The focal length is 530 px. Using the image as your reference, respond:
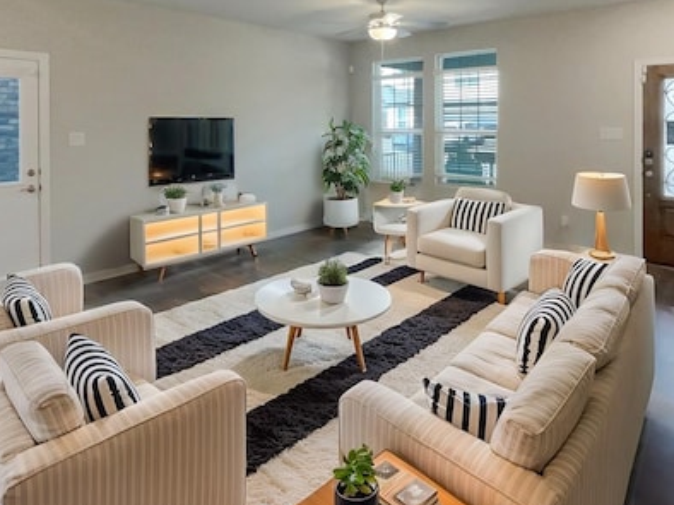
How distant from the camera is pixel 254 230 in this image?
5971 mm

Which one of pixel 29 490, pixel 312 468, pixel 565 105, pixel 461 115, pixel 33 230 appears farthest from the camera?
pixel 461 115

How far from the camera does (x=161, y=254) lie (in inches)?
206

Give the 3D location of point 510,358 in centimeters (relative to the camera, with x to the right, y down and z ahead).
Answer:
(78, 47, 239)

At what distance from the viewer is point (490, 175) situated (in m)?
6.50

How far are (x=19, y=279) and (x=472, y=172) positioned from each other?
535cm

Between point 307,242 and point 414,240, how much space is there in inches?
80.8

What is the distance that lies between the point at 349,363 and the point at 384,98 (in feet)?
16.9

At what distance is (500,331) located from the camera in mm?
2685

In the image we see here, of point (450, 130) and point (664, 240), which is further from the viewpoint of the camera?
point (450, 130)

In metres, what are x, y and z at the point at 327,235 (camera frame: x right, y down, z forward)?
(-0.11, -0.24, 6.97)

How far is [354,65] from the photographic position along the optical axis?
7522mm

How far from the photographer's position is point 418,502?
1.31 meters

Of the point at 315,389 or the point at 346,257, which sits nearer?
the point at 315,389

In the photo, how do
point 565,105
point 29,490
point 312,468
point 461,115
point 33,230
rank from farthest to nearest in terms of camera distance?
1. point 461,115
2. point 565,105
3. point 33,230
4. point 312,468
5. point 29,490

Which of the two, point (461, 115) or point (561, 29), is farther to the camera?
point (461, 115)

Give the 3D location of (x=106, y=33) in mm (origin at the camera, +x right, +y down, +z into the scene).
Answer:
(-2160, -2070, 4964)

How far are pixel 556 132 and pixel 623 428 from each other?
4.54 meters

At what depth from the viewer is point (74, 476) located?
1.37 metres

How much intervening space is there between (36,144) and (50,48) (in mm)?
844

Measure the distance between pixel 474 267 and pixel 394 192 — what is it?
1909 millimetres

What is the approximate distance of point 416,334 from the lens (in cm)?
365

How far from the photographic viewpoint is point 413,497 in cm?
133
